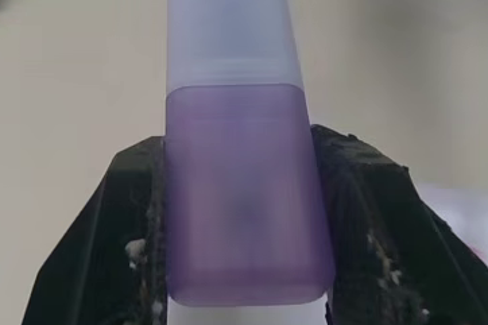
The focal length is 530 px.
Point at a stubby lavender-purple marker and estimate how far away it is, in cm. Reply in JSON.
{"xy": [244, 211], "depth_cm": 8.6}
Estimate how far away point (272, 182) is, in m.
0.088
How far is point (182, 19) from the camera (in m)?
0.117
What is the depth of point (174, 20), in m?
0.118
